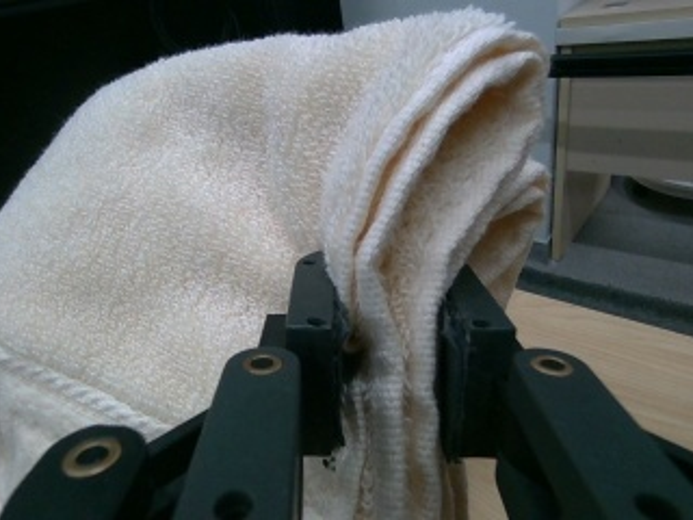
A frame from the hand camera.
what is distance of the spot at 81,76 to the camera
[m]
1.043
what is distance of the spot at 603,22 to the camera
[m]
1.038
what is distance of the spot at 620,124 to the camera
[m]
1.233
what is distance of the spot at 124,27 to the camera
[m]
1.090
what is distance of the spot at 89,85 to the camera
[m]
1.063
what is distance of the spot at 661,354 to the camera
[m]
0.429
